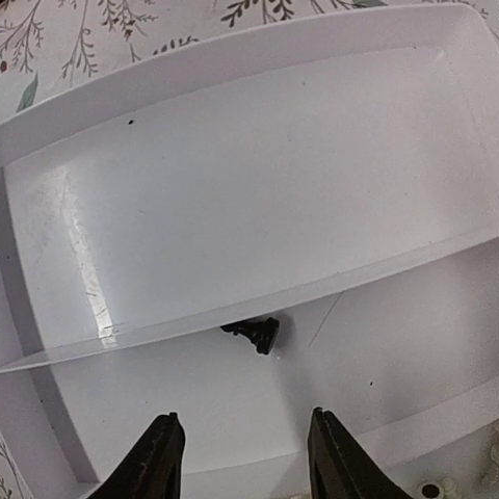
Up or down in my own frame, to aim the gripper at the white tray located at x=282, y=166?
Up.
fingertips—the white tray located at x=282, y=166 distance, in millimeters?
105 mm.
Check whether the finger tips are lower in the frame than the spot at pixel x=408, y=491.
No.
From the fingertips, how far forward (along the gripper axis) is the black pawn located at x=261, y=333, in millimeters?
52 mm.
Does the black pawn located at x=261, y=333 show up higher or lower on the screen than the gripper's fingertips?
Higher.
